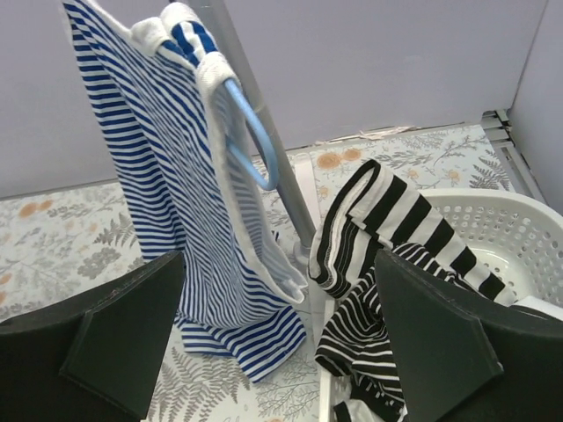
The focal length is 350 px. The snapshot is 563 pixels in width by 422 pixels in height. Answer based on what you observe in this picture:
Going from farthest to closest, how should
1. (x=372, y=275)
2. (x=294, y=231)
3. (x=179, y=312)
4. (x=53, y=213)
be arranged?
(x=53, y=213), (x=294, y=231), (x=179, y=312), (x=372, y=275)

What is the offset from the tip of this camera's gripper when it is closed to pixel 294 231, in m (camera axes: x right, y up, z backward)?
(0.020, -0.006, -0.366)

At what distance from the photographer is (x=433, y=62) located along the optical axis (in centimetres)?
52.3

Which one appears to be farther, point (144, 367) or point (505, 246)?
point (505, 246)

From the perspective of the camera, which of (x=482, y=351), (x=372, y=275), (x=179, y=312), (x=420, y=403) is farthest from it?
(x=179, y=312)

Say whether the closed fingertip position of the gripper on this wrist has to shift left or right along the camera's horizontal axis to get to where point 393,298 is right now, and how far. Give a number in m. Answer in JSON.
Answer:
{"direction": "right", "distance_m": 0.041}

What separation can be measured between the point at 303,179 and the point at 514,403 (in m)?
0.495

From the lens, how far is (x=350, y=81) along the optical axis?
554 mm

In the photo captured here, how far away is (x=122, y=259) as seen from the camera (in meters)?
0.557

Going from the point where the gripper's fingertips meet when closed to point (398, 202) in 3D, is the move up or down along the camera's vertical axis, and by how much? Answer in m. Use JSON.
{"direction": "up", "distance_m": 0.033}

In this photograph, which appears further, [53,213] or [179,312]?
[53,213]

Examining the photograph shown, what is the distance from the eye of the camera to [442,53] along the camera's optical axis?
510 millimetres

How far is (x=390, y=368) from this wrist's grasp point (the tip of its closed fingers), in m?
0.180

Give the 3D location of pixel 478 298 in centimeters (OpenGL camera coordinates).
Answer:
(5.3, -2.3, -9.2)

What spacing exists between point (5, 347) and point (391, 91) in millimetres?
602

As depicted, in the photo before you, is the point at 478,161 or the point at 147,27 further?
the point at 478,161

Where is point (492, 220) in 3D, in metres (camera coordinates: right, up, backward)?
(0.242, -0.006, -0.395)

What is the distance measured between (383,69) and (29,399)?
577mm

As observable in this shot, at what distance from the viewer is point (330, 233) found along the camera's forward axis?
14.69 inches

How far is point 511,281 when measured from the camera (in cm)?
39.5

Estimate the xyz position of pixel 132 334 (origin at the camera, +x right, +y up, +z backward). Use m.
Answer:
(-0.042, -0.034, -0.097)

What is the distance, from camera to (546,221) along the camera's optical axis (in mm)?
352

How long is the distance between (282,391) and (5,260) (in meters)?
0.565

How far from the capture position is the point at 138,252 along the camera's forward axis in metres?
0.558

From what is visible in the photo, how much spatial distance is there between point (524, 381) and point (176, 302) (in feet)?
0.373

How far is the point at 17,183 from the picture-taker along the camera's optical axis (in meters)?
0.738

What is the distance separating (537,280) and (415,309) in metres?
0.369
